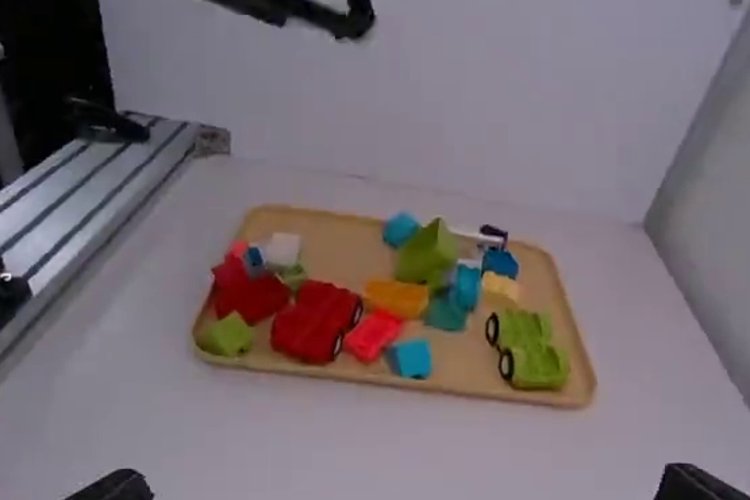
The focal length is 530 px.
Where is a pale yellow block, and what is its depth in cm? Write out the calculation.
Location: (497, 288)
Endpoints: (481, 284), (519, 290)
Size in the image = √((519 - 481)² + (290 - 284)²) = 38 px
True size ≈ 4.4 cm
Depth = focal length · true size / size in the image = 530 · 4.4 / 38 = 61.4 cm
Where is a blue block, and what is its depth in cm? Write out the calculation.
Location: (402, 227)
Endpoints: (386, 241), (411, 217)
Size in the image = √((411 - 386)² + (241 - 217)²) = 35 px
True size ≈ 4.2 cm
Depth = focal length · true size / size in the image = 530 · 4.2 / 35 = 63.6 cm
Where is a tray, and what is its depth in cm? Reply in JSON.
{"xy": [343, 252], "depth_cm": 61.5}
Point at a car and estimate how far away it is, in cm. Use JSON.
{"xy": [308, 330], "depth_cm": 47.2}
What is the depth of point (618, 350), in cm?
56.3
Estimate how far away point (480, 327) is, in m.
0.549
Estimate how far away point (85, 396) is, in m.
0.412
